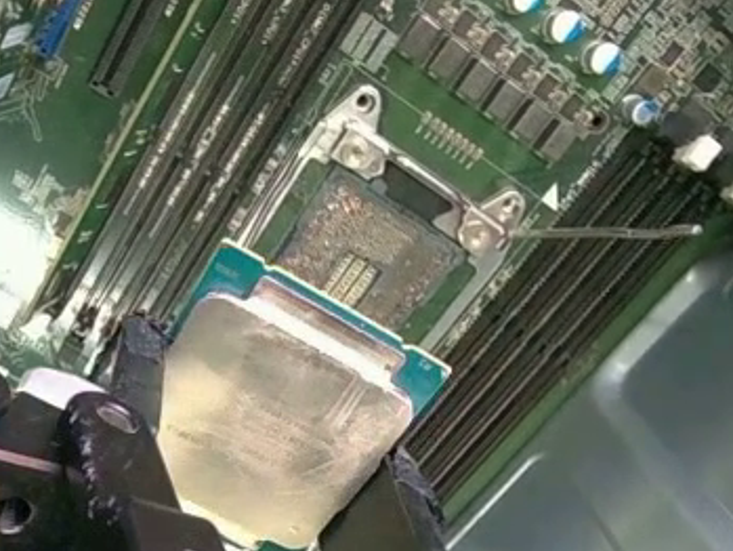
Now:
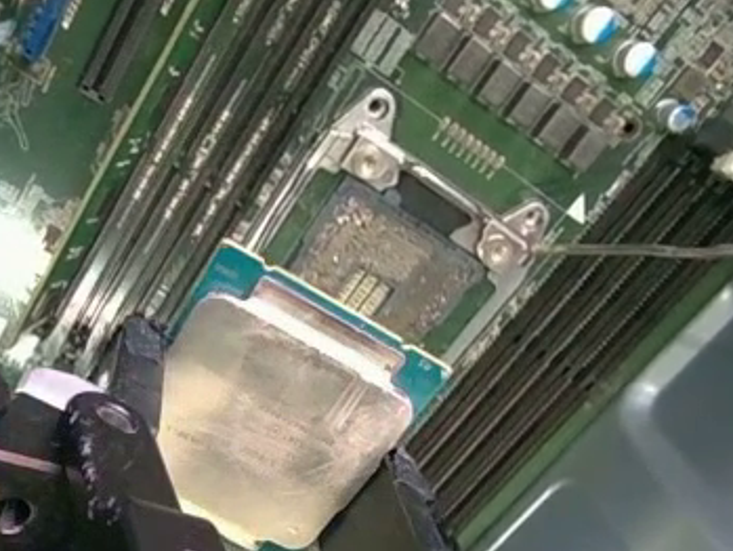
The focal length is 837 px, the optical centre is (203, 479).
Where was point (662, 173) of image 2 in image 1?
[628, 163]
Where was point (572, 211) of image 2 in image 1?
[546, 198]
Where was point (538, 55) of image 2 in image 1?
[513, 54]
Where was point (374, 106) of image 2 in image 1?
[362, 101]
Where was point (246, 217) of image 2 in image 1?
[243, 204]
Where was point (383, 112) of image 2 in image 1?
[370, 106]
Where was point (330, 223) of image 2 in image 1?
[322, 210]
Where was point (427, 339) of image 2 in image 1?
[412, 319]
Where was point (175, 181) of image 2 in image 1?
[178, 171]
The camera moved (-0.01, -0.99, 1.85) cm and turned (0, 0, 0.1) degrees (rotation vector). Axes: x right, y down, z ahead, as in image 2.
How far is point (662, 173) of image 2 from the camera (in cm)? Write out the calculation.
Match in image 1: (628, 163)
Lens distortion: small
Without the rotation = (628, 163) rotated by (0, 0, -0.1) degrees = (627, 162)
Parallax in x = 627 − 662 = -35 px
Pixels from centre = 627 − 203 = 424 px
Depth = (focal length × move right − pixels from centre × move ahead) / parallax = (837 × (-0.01) − 424 × 1.85) / (-35) = (-8.37 − 784.4) / (-35) = -792.77 / (-35) = 22.7 cm
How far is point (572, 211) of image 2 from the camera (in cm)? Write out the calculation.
Match in image 1: (546, 198)
Lens distortion: small
Without the rotation = (546, 198) rotated by (0, 0, -0.1) degrees = (546, 197)
Parallax in x = 546 − 572 = -26 px
Pixels from centre = 546 − 203 = 343 px
Depth = (focal length × move right − pixels from centre × move ahead) / parallax = (837 × (-0.01) − 343 × 1.85) / (-26) = (-8.37 − 634.55) / (-26) = -642.92 / (-26) = 24.7 cm
